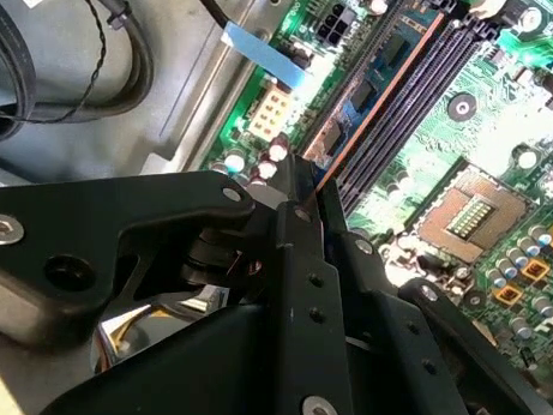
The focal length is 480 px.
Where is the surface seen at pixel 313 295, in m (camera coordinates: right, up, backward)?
(0.007, -0.016, -0.086)

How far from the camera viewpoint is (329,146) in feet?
0.638

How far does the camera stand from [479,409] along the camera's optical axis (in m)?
0.095

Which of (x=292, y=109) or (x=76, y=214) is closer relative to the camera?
(x=76, y=214)

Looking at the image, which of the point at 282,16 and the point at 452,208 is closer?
the point at 282,16

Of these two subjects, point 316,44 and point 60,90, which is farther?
point 60,90

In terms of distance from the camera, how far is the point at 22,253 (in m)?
0.067

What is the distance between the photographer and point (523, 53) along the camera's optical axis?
181 millimetres

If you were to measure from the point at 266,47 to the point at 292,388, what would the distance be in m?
0.129

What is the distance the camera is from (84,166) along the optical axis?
0.222 metres

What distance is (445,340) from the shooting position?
0.104 meters

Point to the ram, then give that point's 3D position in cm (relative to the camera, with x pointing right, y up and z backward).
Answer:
(364, 95), at (3.4, 4.4, -18.5)

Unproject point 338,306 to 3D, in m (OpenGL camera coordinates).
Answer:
(0.011, -0.018, -0.087)

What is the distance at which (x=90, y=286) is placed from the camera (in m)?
0.069

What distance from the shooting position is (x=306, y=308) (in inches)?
3.22

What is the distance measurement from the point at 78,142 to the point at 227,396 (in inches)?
7.07

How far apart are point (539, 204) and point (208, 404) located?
0.656ft

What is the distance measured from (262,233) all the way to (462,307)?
17.2 cm
